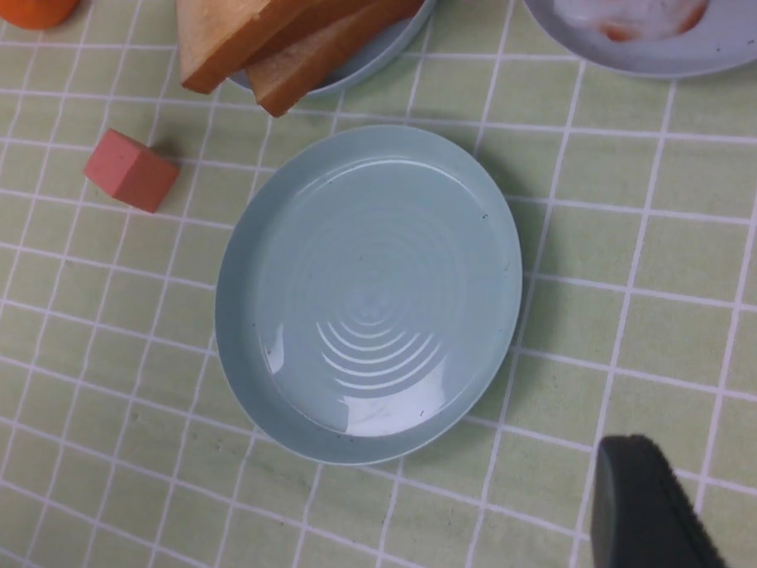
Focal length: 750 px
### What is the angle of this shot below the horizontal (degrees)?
60

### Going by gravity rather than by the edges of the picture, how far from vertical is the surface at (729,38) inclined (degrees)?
89

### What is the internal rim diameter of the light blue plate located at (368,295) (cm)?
17.5

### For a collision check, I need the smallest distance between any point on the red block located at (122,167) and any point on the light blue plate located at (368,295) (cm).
7.7

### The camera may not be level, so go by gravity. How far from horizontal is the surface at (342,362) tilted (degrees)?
0

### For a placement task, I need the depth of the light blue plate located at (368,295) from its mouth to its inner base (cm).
1.6

